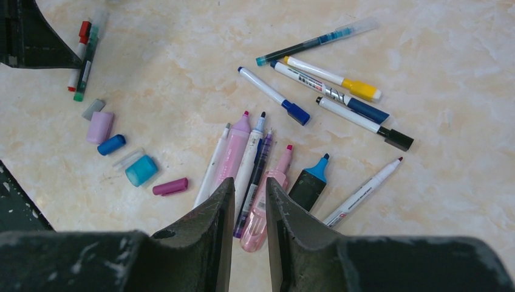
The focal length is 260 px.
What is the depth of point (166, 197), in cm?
30.7
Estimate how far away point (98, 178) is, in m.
0.331
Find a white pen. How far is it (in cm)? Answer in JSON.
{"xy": [344, 210], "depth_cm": 25.9}
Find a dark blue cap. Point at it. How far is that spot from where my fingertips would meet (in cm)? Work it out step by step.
Where the fingertips would meet: pixel (250, 184), depth ≈ 14.9 cm
Dark blue cap: pixel (297, 114), depth ≈ 28.3 cm
Ahead = object depth - fingertip depth = 28.3 - 14.9 = 13.4 cm
Right of the fingertips ≈ 4.7 cm
Down from the fingertips ≈ -5.7 cm
Total distance = √(ahead² + right² + down²) = √(13.4² + 4.7² + (-5.7)²) = 15.3 cm
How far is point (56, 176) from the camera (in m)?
0.344
